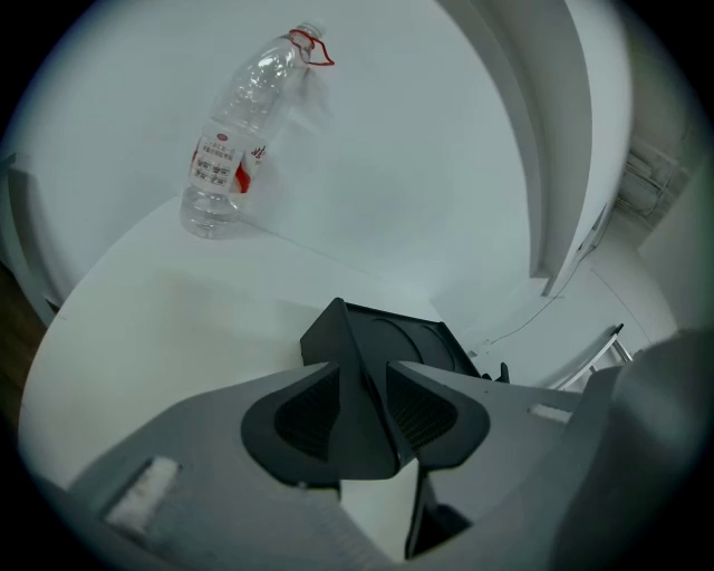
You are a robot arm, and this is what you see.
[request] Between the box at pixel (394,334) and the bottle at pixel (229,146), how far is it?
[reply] 27.4 centimetres
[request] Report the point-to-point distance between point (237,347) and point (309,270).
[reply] 18.4 centimetres
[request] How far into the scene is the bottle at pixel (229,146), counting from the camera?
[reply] 12.3 centimetres
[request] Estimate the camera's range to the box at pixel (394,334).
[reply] 17.6 centimetres
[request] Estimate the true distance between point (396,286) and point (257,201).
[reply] 43.1 centimetres
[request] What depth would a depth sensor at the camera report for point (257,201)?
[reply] 24.7 centimetres
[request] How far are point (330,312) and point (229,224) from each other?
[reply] 23.7 centimetres
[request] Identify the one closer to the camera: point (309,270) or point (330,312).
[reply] point (330,312)
